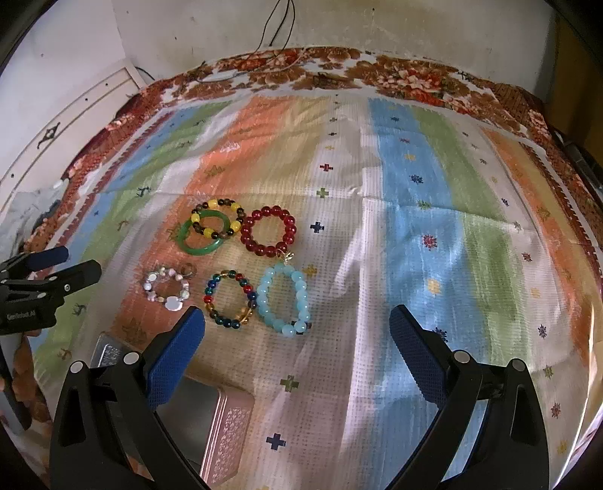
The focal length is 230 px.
Measured from the camera, the closer of the striped cloth at pixel (414, 225) and the point at (189, 141) is the striped cloth at pixel (414, 225).
From the viewpoint, the point at (390, 84) is farther than the point at (158, 254) by approximately 28.4 centimeters.
The straight-line distance between the striped cloth at pixel (414, 225) and the point at (195, 426) is 29.9 centimeters.
The estimated depth of the point at (356, 75) from the camera is 58.7 centimeters.
